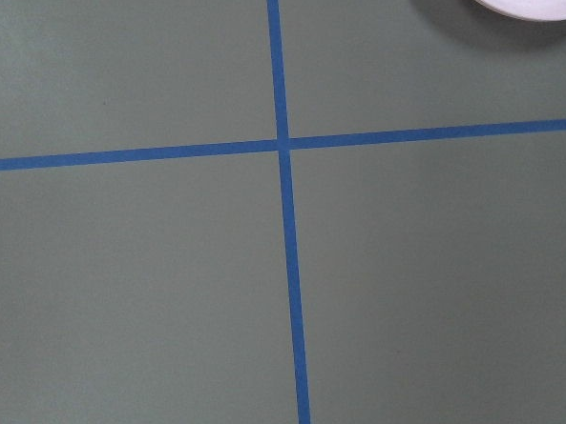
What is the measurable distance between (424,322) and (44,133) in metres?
0.372

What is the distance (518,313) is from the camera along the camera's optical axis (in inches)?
15.19

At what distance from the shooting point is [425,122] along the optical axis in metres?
0.394

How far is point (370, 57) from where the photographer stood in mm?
396

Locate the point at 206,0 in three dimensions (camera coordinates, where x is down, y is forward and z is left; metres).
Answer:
(-0.190, 0.398, 0.068)

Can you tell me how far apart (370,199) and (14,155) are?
315 mm

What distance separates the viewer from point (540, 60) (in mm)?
397

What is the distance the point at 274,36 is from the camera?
0.397 metres

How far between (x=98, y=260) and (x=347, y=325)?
0.223m

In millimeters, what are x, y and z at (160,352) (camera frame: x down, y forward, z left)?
(121, 382, 105)

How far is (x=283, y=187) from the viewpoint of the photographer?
39.0cm

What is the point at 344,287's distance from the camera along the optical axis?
1.266ft

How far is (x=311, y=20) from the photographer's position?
1.304 feet

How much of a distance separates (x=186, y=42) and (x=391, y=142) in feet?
0.666

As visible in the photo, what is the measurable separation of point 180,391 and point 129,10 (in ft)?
1.112

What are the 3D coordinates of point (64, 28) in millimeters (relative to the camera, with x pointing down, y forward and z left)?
(-164, 395, 195)

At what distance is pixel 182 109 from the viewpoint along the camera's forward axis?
393 millimetres

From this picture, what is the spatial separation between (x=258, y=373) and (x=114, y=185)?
20.7cm
